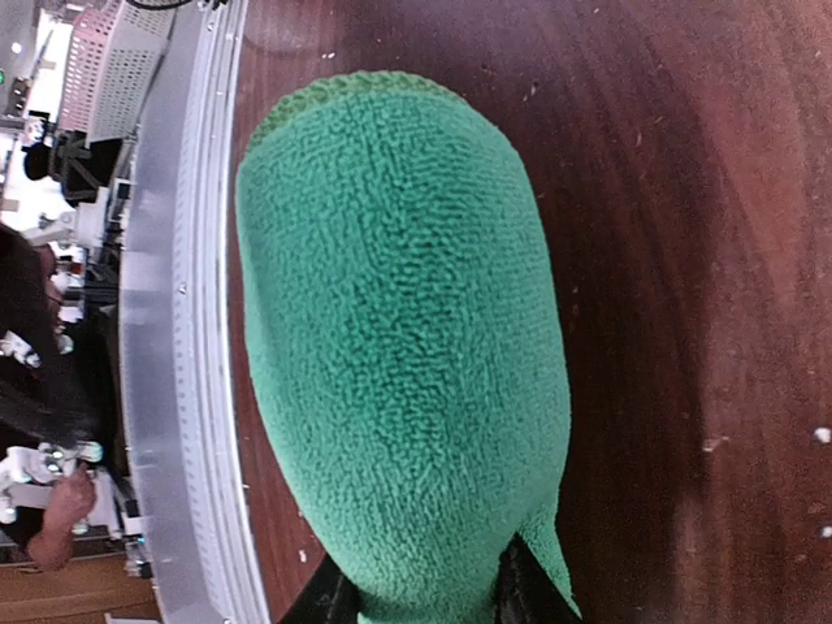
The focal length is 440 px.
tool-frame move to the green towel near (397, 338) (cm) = 1 to the left, 6 up, 1 back
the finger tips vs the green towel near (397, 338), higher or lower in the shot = lower
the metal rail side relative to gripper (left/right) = left
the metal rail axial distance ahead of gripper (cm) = 21
